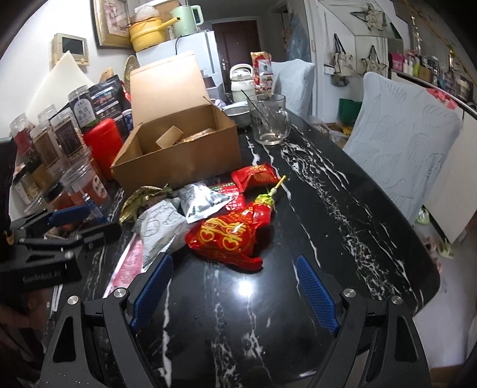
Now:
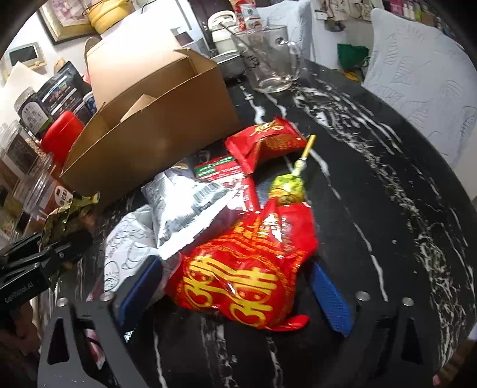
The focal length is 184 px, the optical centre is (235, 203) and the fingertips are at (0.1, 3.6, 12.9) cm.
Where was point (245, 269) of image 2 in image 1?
[233, 224]
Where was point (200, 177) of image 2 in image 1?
[212, 192]
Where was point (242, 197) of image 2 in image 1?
[236, 204]
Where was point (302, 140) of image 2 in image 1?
[276, 178]
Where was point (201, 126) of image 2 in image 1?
[218, 161]
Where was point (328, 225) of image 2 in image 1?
[285, 223]
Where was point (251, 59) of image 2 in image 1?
[257, 119]
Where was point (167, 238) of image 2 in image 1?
[192, 214]
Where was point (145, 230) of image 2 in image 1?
[178, 209]
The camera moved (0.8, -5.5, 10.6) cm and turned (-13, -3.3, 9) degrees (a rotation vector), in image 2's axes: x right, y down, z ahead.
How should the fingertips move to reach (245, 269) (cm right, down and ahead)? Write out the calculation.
Match in image 1: (233, 224)
Lens distortion: small
With the camera's turn undone = (233, 224) rotated by (13, 3.3, -9) degrees = (244, 181)
Disparity in y = 181 - 269 = -88 px
Pixels from centre = 181 - 203 = -22 px
Depth = (focal length · move down - pixels from centre · move ahead) / disparity = (184 · (-5.5) - (-22) · 10.6) / (-88) = (-1012 - (-233.2)) / (-88) = -778.8 / (-88) = 8.8 cm
Right of the camera = (x - centre x) · depth / focal length = (245 - 235) · 8.8 / 184 = 0.5 cm
Down from the camera = (y - centre y) · depth / focal length = (269 - 203) · 8.8 / 184 = 3.2 cm
Offset = (right, down, depth) - fingertips = (0.5, 3.2, 8.8) - (0.1, 3.6, 12.9) = (0.4, -0.4, -4.1) cm
Between the fingers? maybe
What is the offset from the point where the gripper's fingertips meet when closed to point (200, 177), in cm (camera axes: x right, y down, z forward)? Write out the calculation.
Match in image 1: (212, 192)
Lens distortion: small
With the camera's turn undone = (212, 192) rotated by (13, 3.3, -9) degrees = (217, 152)
Disparity in y = 152 - 177 = -25 px
Pixels from centre = 152 - 203 = -51 px
Depth = (focal length · move down - pixels from centre · move ahead) / disparity = (184 · (-5.5) - (-51) · 10.6) / (-25) = (-1012 - (-540.6)) / (-25) = -471.4 / (-25) = 18.9 cm
Right of the camera = (x - centre x) · depth / focal length = (200 - 235) · 18.9 / 184 = -3.6 cm
Down from the camera = (y - centre y) · depth / focal length = (177 - 203) · 18.9 / 184 = -2.7 cm
Offset = (right, down, depth) - fingertips = (-3.6, -2.7, 18.9) - (0.1, 3.6, 12.9) = (-3.7, -6.3, 6.0) cm
Between the fingers? no
